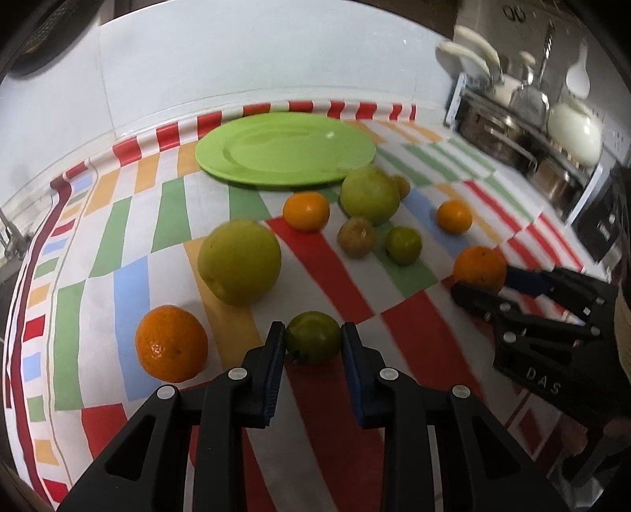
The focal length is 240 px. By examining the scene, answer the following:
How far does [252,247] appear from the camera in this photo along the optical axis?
122 mm

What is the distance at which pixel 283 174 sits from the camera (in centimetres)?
22.6

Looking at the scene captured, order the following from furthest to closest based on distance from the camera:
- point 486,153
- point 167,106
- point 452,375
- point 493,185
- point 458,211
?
point 486,153 → point 493,185 → point 167,106 → point 458,211 → point 452,375

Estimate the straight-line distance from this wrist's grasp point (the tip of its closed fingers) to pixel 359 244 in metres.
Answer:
0.068

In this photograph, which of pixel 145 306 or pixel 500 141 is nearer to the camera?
pixel 145 306

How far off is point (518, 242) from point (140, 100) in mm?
542

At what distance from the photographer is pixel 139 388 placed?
103mm

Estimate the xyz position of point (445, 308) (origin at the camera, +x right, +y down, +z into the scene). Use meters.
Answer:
(0.096, 0.030, 0.154)

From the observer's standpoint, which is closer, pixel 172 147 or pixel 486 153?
pixel 172 147

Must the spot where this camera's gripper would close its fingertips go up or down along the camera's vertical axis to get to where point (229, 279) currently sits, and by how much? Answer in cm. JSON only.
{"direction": "up", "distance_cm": 2.9}

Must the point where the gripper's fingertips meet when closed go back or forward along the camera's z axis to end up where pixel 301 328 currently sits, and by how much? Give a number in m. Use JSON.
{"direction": "back", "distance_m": 0.025}

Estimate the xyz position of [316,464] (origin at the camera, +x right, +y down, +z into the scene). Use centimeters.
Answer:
(0.2, 9.9, 9.2)

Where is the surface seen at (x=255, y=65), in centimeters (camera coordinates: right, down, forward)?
(-8.7, -30.6, 26.2)

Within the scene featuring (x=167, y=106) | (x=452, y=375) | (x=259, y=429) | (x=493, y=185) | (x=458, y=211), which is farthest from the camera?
(x=493, y=185)

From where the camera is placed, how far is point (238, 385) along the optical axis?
6.9 centimetres

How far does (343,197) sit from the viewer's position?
0.185 metres

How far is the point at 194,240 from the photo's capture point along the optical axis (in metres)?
0.176

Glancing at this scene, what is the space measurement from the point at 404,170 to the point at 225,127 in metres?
0.253

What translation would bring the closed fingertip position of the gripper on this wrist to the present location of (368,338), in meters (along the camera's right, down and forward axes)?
(0.034, 0.008, 0.008)

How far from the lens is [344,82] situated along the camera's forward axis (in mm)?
342

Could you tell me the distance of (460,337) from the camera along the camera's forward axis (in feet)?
0.460

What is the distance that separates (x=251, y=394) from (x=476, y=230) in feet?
0.841

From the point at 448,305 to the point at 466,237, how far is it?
0.308ft

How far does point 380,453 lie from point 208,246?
14.4 centimetres

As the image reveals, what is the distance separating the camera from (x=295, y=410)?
0.110m

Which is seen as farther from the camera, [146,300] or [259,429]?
[146,300]

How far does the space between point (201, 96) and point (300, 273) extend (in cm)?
32.0
